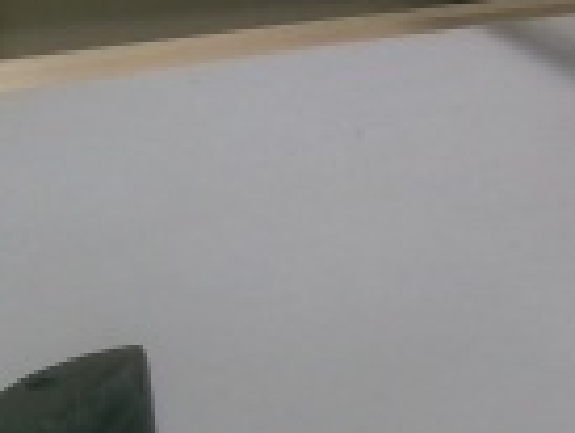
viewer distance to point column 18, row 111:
408 millimeters
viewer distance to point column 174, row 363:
253 millimeters
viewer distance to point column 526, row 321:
266 millimeters
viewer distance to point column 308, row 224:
322 millimeters
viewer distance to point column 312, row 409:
234 millimeters
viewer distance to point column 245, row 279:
291 millimeters
